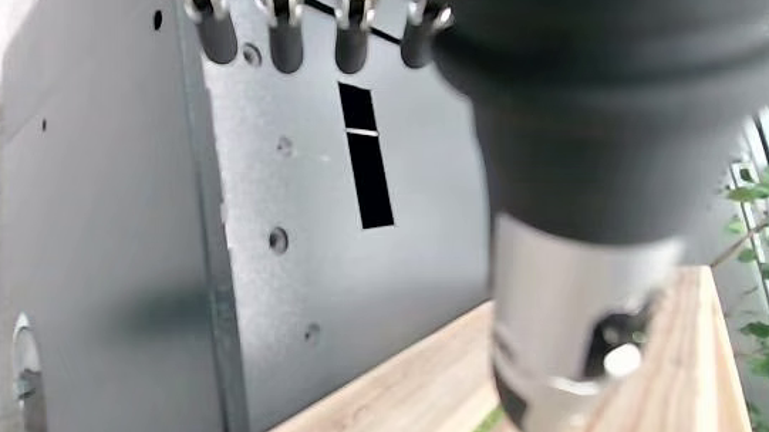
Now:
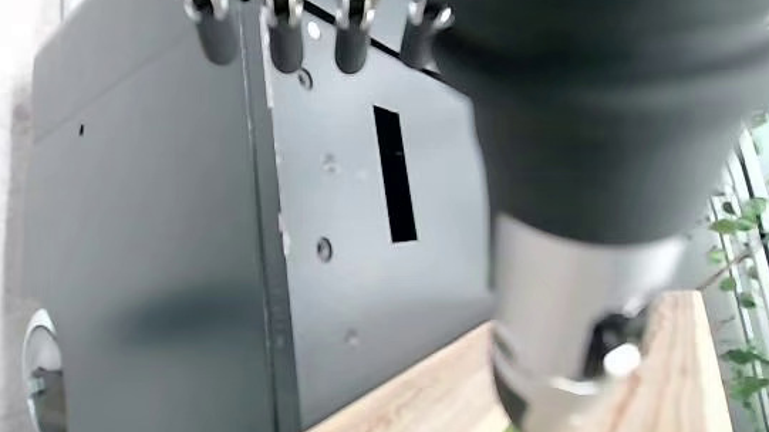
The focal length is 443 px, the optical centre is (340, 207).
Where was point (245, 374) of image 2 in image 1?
[196, 378]
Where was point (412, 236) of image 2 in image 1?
[388, 221]
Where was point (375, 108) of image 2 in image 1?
[341, 86]
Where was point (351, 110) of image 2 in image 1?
[312, 89]
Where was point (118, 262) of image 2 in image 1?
[82, 261]
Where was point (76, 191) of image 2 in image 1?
[43, 188]
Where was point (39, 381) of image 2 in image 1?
[24, 383]
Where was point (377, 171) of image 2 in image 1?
[344, 152]
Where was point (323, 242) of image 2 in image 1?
[277, 233]
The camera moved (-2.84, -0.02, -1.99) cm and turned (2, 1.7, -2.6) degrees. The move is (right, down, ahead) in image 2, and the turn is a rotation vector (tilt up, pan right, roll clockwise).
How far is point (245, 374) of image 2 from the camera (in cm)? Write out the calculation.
Match in image 1: (196, 378)
Lens distortion: small
Without the rotation = (196, 378) rotated by (-2, -1.7, 2.6) degrees = (171, 391)
Shift in x = 171 - 245 = -74 px
Pixels from centre = 171 - 340 = -169 px
Depth = (focal length * move right - pixels from centre * move ahead) / shift = (443 * (-2.84) - (-169) * (-1.99)) / (-74) = (-1258.12 - 336.31) / (-74) = -1594.43 / (-74) = 21.5 cm
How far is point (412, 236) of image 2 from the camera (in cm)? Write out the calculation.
Match in image 1: (388, 221)
Lens distortion: small
Without the rotation = (388, 221) rotated by (-2, -1.7, 2.6) degrees = (374, 238)
Shift in x = 374 - 412 = -38 px
Pixels from centre = 374 - 340 = 34 px
Depth = (focal length * move right - pixels from centre * move ahead) / shift = (443 * (-2.84) - 34 * (-1.99)) / (-38) = (-1258.12 - (-67.66)) / (-38) = -1190.46 / (-38) = 31.3 cm
